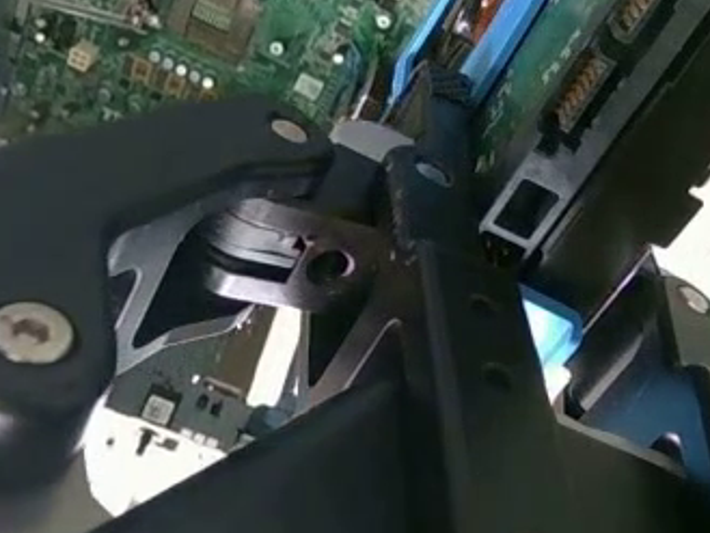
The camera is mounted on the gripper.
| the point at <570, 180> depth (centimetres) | 11.7 |
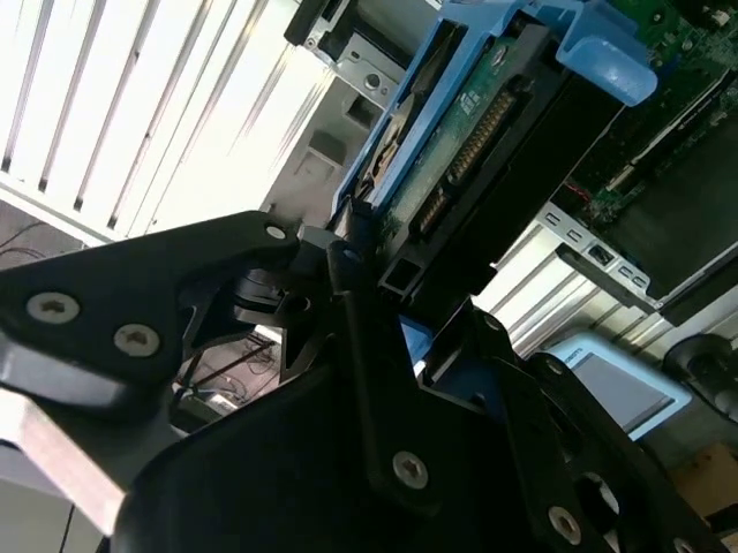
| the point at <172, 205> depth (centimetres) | 51.5 |
